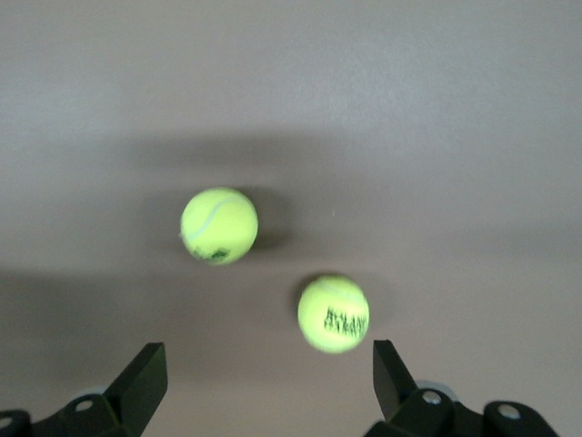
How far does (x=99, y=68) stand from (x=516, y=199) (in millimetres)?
413

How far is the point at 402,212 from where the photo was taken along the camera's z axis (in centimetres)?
34.4

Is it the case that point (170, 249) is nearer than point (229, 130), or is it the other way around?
point (229, 130)

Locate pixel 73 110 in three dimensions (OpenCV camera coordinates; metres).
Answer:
(-0.211, -0.105, 0.335)

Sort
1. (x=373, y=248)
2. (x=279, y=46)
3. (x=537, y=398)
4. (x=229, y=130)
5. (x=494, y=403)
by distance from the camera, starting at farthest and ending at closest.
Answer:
(x=537, y=398) > (x=373, y=248) > (x=229, y=130) > (x=279, y=46) > (x=494, y=403)

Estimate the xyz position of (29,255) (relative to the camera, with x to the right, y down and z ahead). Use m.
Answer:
(-0.285, 0.038, 0.376)

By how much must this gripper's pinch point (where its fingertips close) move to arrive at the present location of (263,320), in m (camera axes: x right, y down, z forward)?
(-0.022, 0.050, 0.218)

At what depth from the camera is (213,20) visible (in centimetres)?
30.8

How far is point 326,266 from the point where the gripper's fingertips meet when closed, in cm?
20.4

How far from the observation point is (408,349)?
382 mm

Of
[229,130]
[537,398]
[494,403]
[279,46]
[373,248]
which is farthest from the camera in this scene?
[537,398]

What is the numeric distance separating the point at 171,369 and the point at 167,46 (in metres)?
0.34

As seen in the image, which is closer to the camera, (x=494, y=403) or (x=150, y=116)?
(x=494, y=403)

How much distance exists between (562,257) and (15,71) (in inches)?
21.98

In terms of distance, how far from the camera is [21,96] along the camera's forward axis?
334 millimetres

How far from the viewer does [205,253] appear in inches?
12.03

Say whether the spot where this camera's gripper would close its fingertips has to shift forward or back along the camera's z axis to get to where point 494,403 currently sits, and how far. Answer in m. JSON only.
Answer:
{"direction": "back", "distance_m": 0.064}

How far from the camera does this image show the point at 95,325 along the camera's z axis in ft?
1.29

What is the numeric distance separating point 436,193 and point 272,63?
0.641 feet

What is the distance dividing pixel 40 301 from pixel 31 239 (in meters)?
0.07

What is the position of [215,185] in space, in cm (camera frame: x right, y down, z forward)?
(-7.7, -3.4, 34.7)

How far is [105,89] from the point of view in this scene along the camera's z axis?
328 mm

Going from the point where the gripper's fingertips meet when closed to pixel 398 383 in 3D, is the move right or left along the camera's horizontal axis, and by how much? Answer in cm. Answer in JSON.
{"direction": "right", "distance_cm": 4.6}

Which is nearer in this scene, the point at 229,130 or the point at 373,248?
the point at 229,130

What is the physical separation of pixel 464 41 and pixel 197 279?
0.34m

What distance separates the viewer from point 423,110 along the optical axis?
0.32 metres

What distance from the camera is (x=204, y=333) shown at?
1.278 ft
